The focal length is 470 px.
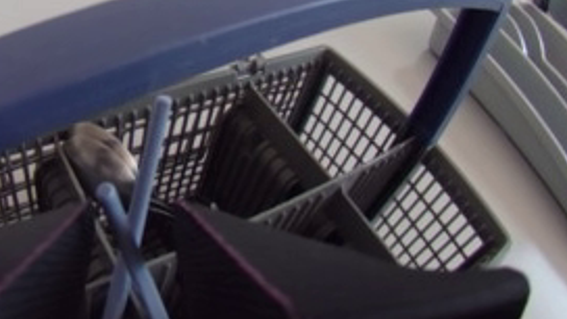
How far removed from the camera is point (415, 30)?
578 millimetres

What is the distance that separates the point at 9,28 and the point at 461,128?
0.452 m

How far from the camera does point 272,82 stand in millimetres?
259

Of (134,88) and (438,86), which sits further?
(438,86)

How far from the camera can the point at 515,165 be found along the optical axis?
1.503 feet

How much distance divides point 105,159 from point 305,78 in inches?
5.44

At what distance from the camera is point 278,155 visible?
9.36 inches

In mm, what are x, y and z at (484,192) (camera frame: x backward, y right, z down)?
(-414, 190, 36)

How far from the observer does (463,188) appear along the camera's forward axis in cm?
22.6

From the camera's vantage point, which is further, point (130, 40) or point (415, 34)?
point (415, 34)

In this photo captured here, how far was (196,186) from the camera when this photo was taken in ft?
0.929

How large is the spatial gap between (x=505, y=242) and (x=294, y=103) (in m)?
0.148

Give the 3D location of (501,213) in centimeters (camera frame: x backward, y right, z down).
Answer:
(-40.3, 20.4, 5.4)

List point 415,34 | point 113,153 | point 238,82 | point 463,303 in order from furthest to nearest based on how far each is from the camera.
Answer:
point 415,34 → point 238,82 → point 113,153 → point 463,303

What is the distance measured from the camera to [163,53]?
0.226 ft

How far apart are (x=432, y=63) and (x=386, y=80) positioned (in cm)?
9.5

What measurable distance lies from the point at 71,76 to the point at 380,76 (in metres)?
0.445

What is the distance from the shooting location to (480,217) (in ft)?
0.719

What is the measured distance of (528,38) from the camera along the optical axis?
615 millimetres

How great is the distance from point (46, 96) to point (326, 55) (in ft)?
0.732

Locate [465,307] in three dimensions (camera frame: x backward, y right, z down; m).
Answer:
(-0.047, 0.021, 0.016)

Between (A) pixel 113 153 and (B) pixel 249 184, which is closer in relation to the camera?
(A) pixel 113 153

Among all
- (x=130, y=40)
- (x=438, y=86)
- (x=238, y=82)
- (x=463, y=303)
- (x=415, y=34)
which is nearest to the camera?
(x=463, y=303)
